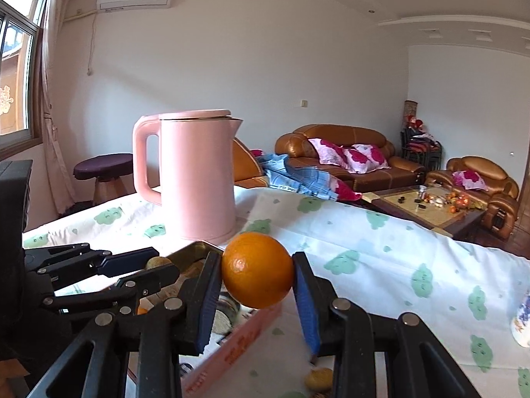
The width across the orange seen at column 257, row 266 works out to 1.3in.
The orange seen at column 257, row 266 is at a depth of 4.1in.
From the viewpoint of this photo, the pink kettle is 15.0in away.
